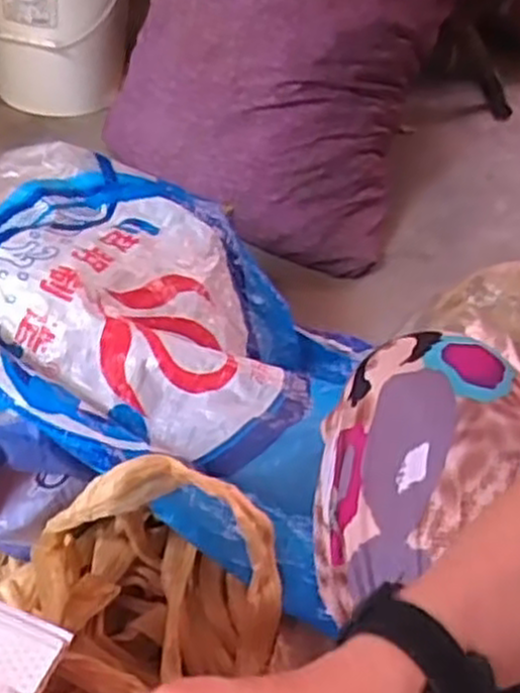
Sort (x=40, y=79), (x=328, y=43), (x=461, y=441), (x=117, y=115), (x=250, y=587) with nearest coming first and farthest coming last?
1. (x=461, y=441)
2. (x=250, y=587)
3. (x=328, y=43)
4. (x=117, y=115)
5. (x=40, y=79)

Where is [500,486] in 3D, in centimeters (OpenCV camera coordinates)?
(12.2, 7.1, 42.2)

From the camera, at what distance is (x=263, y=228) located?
118.6cm

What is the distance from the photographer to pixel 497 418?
0.44 m

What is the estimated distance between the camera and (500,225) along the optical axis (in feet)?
4.70

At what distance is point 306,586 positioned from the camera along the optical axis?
0.63 metres

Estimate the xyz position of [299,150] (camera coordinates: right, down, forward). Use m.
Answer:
(0.058, -0.289, 1.173)

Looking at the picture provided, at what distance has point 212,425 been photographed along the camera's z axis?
2.233ft

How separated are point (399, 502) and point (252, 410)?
28.6 cm

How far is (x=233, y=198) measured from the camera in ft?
3.86

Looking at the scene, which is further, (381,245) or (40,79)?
(40,79)

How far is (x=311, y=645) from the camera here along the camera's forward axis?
2.003 feet

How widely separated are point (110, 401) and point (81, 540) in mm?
141

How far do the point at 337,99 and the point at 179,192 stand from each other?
1.396 ft

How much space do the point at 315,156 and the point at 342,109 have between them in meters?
0.08

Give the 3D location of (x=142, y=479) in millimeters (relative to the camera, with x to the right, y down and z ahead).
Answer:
(-90, 102, 610)

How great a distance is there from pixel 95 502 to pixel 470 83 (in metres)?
1.65

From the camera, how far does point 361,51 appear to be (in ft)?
3.81

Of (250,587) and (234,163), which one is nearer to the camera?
(250,587)

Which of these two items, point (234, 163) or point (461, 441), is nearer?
point (461, 441)

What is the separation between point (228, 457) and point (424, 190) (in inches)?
34.69

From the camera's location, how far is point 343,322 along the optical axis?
1201 millimetres

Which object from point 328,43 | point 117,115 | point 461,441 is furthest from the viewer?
point 117,115
